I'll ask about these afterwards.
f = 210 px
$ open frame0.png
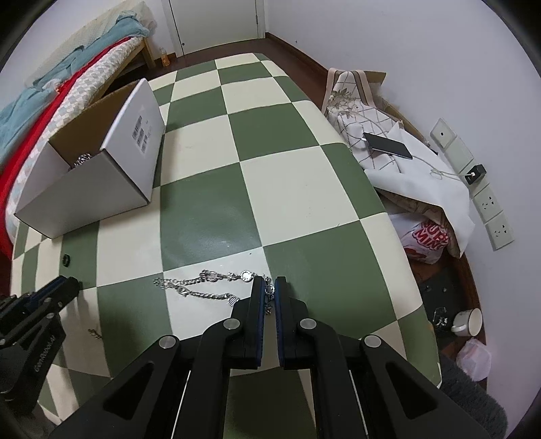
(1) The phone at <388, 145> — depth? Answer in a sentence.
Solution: That's 48.9 centimeters.
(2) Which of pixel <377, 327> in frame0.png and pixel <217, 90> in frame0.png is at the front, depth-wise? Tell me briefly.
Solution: Looks like pixel <377, 327> in frame0.png.
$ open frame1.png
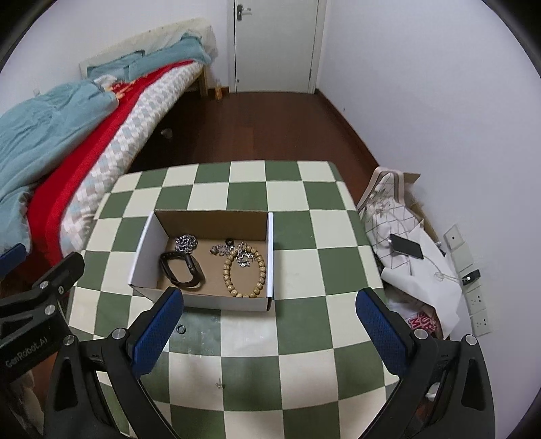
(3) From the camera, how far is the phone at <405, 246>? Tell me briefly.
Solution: 61.0 centimeters from the camera.
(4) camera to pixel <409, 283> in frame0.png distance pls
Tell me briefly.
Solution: Depth: 12.4 centimeters.
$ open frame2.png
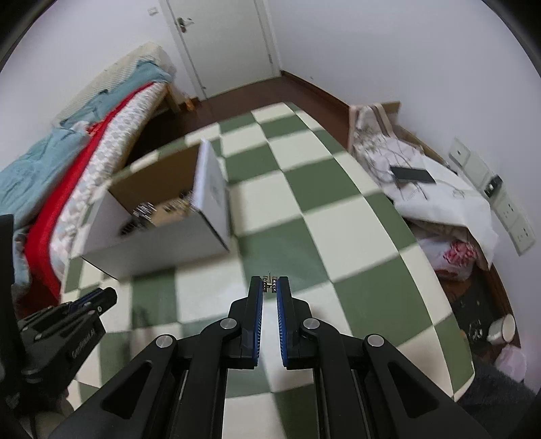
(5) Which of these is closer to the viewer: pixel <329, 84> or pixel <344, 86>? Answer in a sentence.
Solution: That would be pixel <344, 86>.
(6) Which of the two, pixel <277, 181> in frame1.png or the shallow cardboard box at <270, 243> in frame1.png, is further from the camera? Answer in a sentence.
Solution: I think pixel <277, 181> in frame1.png.
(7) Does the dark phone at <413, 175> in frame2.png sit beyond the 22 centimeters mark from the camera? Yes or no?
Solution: Yes
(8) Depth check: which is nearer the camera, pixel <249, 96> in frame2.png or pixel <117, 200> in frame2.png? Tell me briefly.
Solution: Pixel <117, 200> in frame2.png, by the look of it.
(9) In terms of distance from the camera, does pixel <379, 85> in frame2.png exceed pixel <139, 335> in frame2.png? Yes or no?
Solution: Yes
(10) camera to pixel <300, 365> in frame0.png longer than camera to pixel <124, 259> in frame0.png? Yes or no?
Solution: No
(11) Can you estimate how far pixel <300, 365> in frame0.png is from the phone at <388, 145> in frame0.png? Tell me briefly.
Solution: Close to 61.3 centimeters.
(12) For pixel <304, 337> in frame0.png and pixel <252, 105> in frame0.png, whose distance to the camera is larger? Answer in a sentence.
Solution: Pixel <252, 105> in frame0.png lies farther out.
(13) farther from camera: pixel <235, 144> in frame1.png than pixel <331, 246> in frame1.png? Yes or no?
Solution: Yes
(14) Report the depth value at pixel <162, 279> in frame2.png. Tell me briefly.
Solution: 21.0 centimeters.
